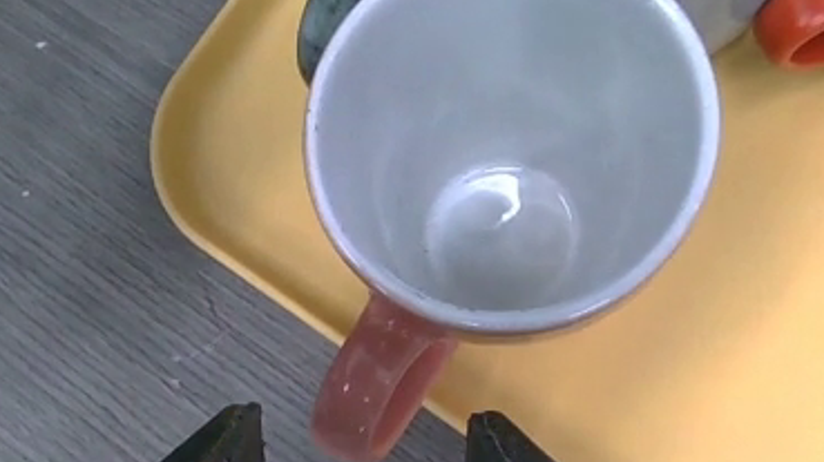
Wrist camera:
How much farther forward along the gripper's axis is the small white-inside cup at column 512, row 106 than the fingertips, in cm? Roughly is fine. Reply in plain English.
In the pointing direction, the distance still to close between the jaws and the small white-inside cup at column 512, row 106 is 8 centimetres.
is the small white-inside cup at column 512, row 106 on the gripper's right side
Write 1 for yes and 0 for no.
1
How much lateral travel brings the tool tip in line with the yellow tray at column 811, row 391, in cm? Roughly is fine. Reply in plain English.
Lining my fingers up with the yellow tray takes a sideways move of 11 centimetres to the right.
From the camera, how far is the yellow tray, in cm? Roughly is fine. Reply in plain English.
Measured from the camera, the yellow tray is 21 centimetres away.
